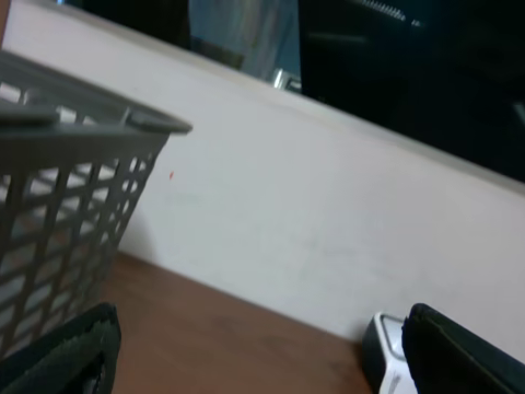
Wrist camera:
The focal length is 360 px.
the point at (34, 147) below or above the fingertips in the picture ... above
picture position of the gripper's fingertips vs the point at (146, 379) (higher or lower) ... higher
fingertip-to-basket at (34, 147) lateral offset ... left 10 cm
